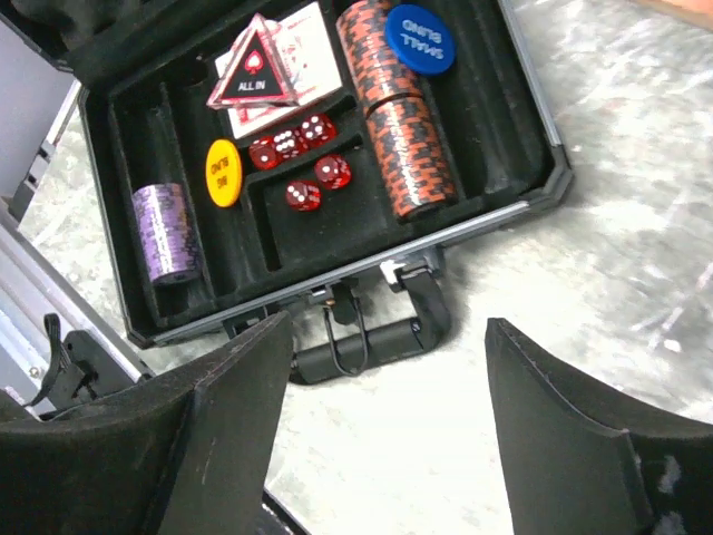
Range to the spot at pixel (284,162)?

351 millimeters.

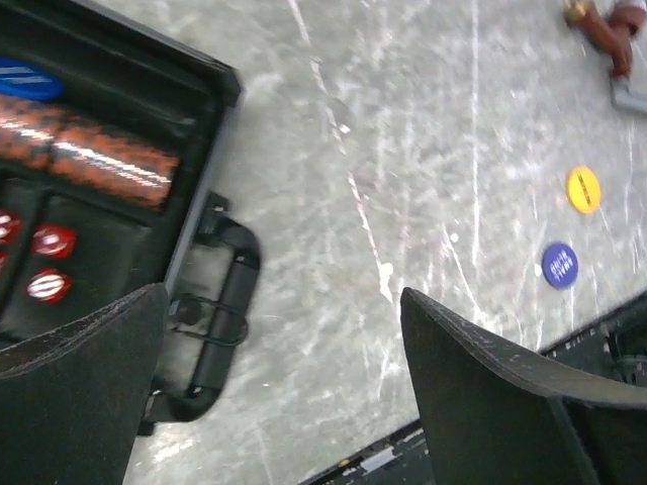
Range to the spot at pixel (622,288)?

496 millimeters.

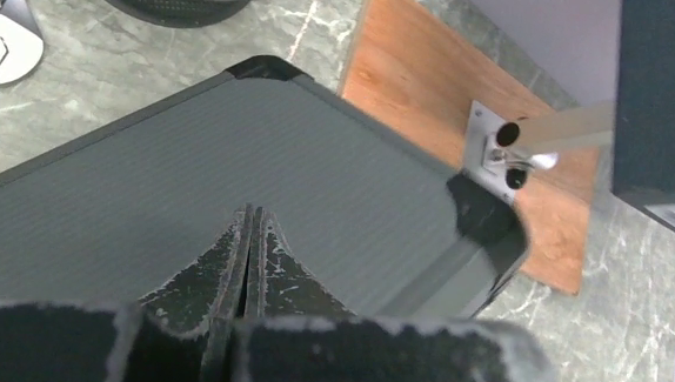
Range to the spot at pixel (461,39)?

599 millimeters.

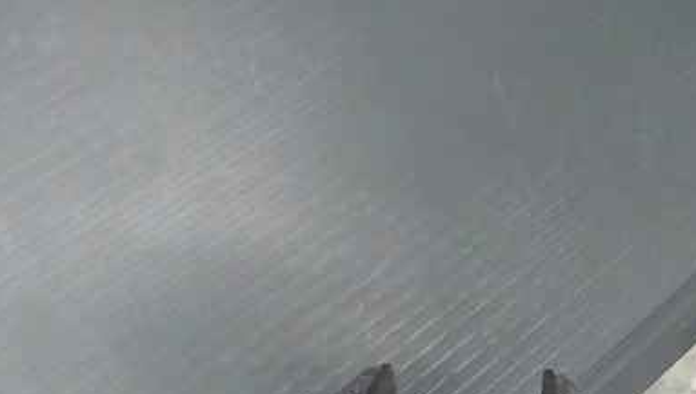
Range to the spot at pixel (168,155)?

218 millimeters.

